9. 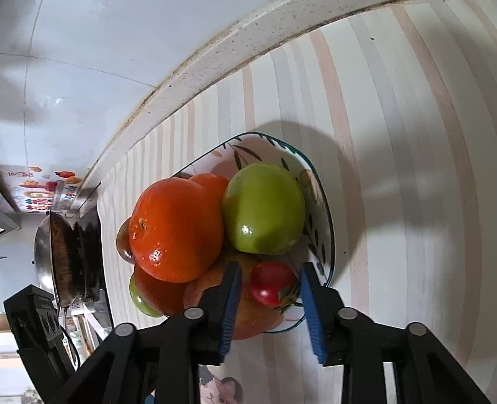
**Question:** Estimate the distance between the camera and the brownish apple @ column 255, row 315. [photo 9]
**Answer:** 13.5 cm

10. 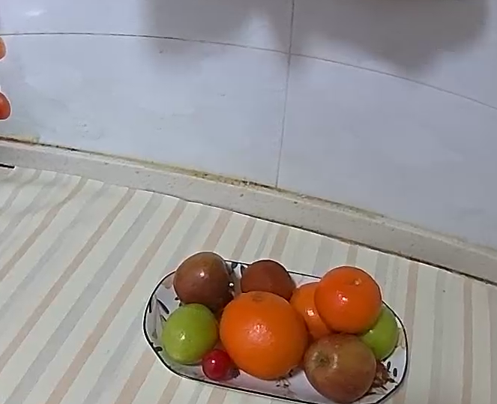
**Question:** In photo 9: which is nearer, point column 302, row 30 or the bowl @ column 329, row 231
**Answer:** the bowl @ column 329, row 231

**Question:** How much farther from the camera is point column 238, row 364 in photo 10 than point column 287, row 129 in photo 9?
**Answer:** 21.7 cm

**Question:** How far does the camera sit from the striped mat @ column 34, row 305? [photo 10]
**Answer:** 48.9 cm

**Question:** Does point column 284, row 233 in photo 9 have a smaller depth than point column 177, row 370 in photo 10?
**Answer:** yes

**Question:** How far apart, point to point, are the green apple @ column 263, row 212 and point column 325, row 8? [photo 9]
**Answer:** 19.4 cm

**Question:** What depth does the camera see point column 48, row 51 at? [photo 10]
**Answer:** 57.4 cm

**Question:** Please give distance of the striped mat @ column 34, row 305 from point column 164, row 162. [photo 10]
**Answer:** 27.3 cm

